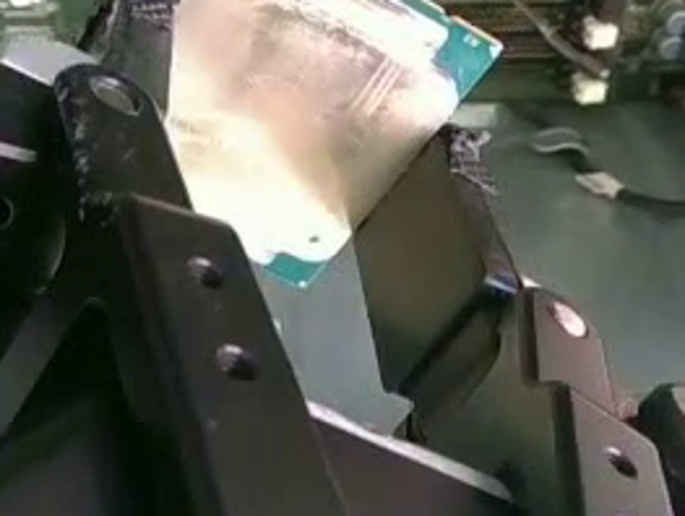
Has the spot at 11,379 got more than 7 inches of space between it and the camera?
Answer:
No
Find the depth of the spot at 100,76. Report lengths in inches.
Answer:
4.4
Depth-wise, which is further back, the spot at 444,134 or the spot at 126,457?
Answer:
spot at 444,134
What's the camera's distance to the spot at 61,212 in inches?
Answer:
4.0
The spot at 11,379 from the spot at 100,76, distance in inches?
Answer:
1.4
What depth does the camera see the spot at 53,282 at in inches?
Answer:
3.7
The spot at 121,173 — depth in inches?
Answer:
3.8
